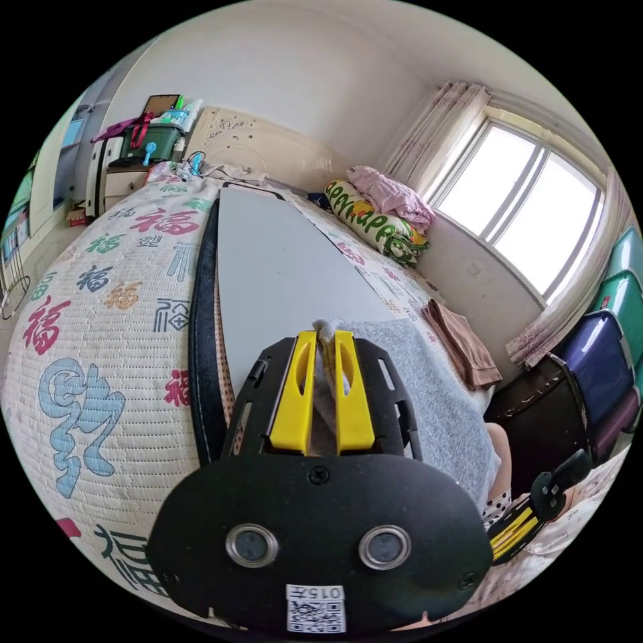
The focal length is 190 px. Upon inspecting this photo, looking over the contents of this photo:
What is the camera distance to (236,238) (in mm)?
482

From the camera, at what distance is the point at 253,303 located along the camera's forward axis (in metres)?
0.344

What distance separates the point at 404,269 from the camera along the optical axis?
150.0 centimetres

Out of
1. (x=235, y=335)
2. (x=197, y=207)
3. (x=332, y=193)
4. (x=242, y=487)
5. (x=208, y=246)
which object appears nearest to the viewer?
(x=242, y=487)

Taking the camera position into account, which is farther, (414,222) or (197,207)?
(414,222)

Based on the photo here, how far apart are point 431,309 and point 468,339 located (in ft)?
0.781

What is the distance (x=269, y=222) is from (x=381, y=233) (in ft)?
3.079

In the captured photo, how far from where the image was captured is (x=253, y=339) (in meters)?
0.290

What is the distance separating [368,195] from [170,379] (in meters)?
1.856

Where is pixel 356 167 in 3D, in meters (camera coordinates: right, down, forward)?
(0.345, -1.652, 1.509)

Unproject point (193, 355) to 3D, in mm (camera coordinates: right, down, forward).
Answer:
(-185, 39, 229)

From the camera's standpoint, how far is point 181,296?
28.4 cm

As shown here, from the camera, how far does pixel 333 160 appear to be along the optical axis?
5.612 feet

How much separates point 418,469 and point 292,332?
30.7 cm

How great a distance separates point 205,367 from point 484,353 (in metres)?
1.089

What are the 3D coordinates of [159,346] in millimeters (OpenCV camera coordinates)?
(-240, 27, 214)

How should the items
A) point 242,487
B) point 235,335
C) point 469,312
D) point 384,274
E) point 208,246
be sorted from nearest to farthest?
point 242,487
point 235,335
point 208,246
point 384,274
point 469,312

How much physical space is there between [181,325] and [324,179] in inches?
94.82

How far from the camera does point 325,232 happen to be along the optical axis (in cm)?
102.2

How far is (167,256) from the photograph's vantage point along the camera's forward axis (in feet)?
1.083

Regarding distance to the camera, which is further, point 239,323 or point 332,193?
point 332,193

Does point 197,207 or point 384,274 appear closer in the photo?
point 197,207

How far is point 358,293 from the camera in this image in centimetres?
57.9
